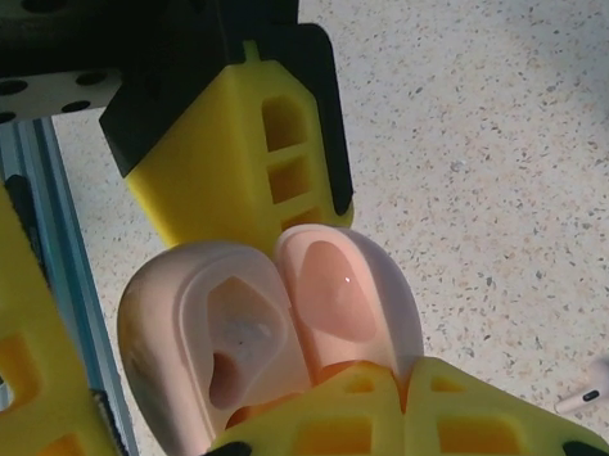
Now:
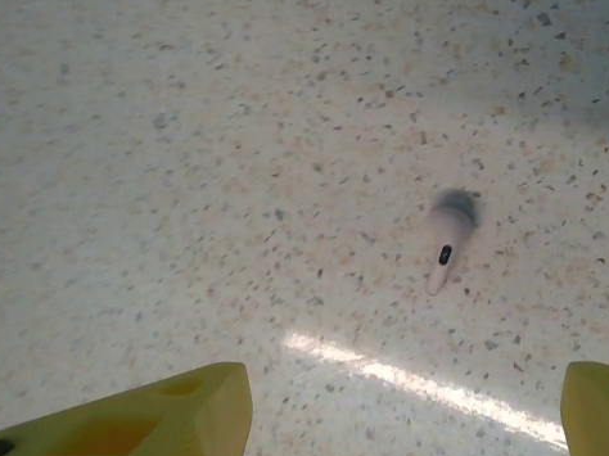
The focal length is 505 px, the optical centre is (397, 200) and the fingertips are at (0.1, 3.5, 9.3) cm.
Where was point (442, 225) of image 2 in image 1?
[602, 377]
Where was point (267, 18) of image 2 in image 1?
[577, 165]
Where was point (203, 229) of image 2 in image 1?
[429, 248]
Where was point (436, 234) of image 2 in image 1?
[592, 378]
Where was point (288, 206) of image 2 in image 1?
[499, 281]
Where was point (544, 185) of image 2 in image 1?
out of view
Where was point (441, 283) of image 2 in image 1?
[569, 410]
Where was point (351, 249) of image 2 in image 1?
[520, 340]
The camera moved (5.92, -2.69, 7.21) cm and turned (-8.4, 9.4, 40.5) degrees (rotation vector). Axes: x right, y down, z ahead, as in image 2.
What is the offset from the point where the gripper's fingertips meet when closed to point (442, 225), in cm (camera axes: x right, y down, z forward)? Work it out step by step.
Same point in image 1: (602, 377)
Lens distortion: small
With the camera's turn undone = (602, 377) rotated by (8.4, -9.4, -40.5) degrees = (549, 162)
Parallax in x = 549 - 442 = 107 px
Pixels from centre = 549 - 397 = 152 px
Depth = (focal length × move right - pixels from centre × move ahead) / parallax = (505 × 5.92 - 152 × 7.21) / 107 = (2989.6 - 1095.92) / 107 = 1893.68 / 107 = 17.7 cm
Right of the camera = (x - centre x) × depth / focal length = (442 - 397) × 17.7 / 505 = 1.6 cm
Down from the camera = (y - centre y) × depth / focal length = (225 - 200) × 17.7 / 505 = 0.9 cm
From the fingertips = (right, down, depth) - fingertips = (1.6, 0.9, 17.7) - (0.1, 3.5, 9.3) = (1.5, -2.6, 8.4) cm
Is that point where the fingertips would close? no
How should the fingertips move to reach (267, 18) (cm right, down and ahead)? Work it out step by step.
Same point in image 1: (577, 165)
Lens distortion: small
With the camera's turn undone = (577, 165) rotated by (8.4, -9.4, -40.5) degrees = (409, 16)
Parallax in x = 409 - 267 = 142 px
Pixels from centre = 409 - 397 = 12 px
Depth = (focal length × move right - pixels from centre × move ahead) / parallax = (505 × 5.92 - 12 × 7.21) / 142 = (2989.6 - 86.52) / 142 = 2903.08 / 142 = 20.4 cm
Right of the camera = (x - centre x) × depth / focal length = (267 - 397) × 20.4 / 505 = -5.3 cm
Down from the camera = (y - centre y) × depth / focal length = (18 - 200) × 20.4 / 505 = -7.4 cm
From the fingertips = (right, down, depth) - fingertips = (-5.3, -7.4, 20.4) - (0.1, 3.5, 9.3) = (-5.4, -10.9, 11.1) cm
Is that point where the fingertips would close? no
